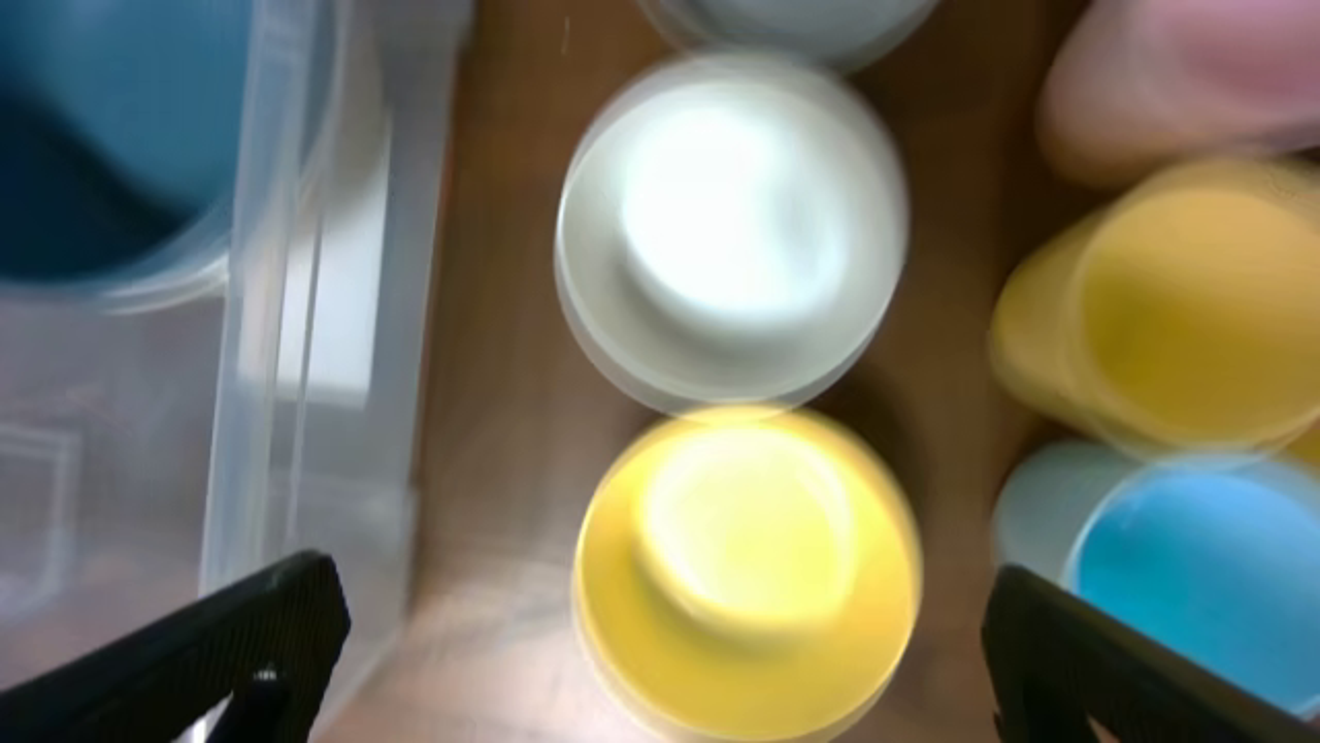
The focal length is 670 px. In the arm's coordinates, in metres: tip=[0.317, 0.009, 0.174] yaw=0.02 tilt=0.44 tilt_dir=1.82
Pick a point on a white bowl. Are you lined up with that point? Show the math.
White bowl: at (731, 240)
Where the gripper would land: (703, 456)
Gap right in the picture ≈ 0.011 m
Gap up in the picture ≈ 0.087 m
Picture right, in the arm's axes = (cos(yaw), sin(yaw)) = (cos(0.02), sin(0.02)) = (1.000, 0.020)
Picture up, in the arm's axes = (-sin(yaw), cos(yaw)) = (-0.020, 1.000)
Move = gap right × picture right + gap up × picture up = 0.011 × (1.000, 0.020) + 0.087 × (-0.020, 1.000) = (0.009, 0.087) m
Goal = tip + move = (0.317, 0.009) + (0.009, 0.087) = (0.326, 0.096) m
Length of the move = √(0.009² + 0.087²) = 0.087 m
Lined up (within 0.02 m)? 0.087 ≥ 0.02, so no
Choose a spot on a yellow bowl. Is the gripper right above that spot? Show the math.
Yellow bowl: at (749, 566)
Where the gripper would land: (703, 456)
Gap right in the picture ≈ 0.018 m
Gap up in the picture ≈ -0.047 m
Picture right, in the arm's axes = (cos(yaw), sin(yaw)) = (cos(0.02), sin(0.02)) = (1.000, 0.020)
Picture up, in the arm's axes = (-sin(yaw), cos(yaw)) = (-0.020, 1.000)
Move = gap right × picture right + gap up × picture up = 0.018 × (1.000, 0.020) + (-0.047) × (-0.020, 1.000) = (0.019, -0.047) m
Goal = tip + move = (0.317, 0.009) + (0.019, -0.047) = (0.336, -0.038) m
Length of the move = √(0.019² + (-0.047)²) = 0.051 m
Lined up (within 0.02 m)? 0.051 ≥ 0.02, so no
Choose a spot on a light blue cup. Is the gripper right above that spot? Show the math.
Light blue cup: at (1176, 539)
Where the gripper would land: (703, 456)
Gap right in the picture ≈ 0.169 m
Gap up in the picture ≈ -0.025 m
Picture right, in the arm's axes = (cos(yaw), sin(yaw)) = (cos(0.02), sin(0.02)) = (1.000, 0.020)
Picture up, in the arm's axes = (-sin(yaw), cos(yaw)) = (-0.020, 1.000)
Move = gap right × picture right + gap up × picture up = 0.169 × (1.000, 0.020) + (-0.025) × (-0.020, 1.000) = (0.170, -0.022) m
Goal = tip + move = (0.317, 0.009) + (0.170, -0.022) = (0.487, -0.013) m
Length of the move = √(0.170² + (-0.022)²) = 0.171 m
Lined up (within 0.02 m)? 0.171 ≥ 0.02, so no
